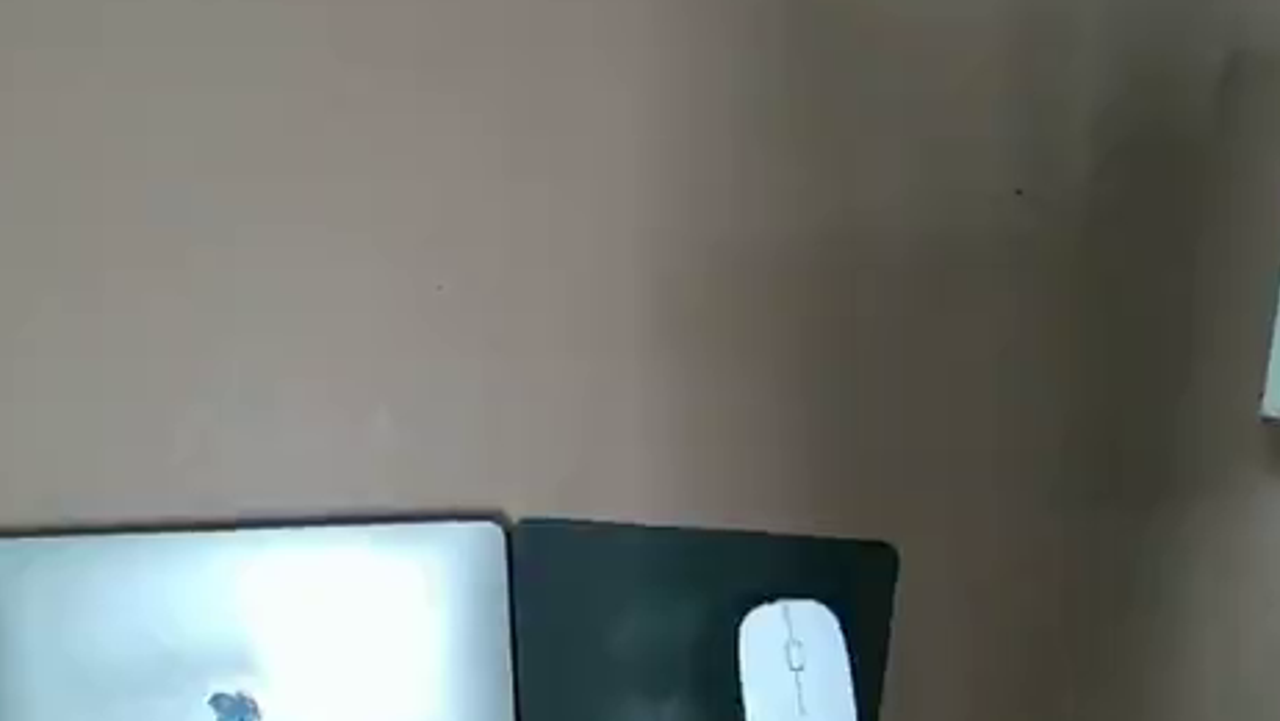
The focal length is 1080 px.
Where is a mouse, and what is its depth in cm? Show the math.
Location: (799, 700)
Edge pixels: (743, 706), (853, 691)
Size in the image = √((853 - 743)² + (706 - 691)²) = 111 px
Physical size ≈ 5.8 cm
Distance from the camera = focal length · physical size / size in the image = 1080 · 5.8 / 111 = 56.4 cm
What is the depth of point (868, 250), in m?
0.554
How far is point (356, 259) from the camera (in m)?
0.565
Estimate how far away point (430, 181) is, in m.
0.557
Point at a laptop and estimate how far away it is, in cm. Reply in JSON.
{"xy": [289, 697], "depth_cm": 59.1}
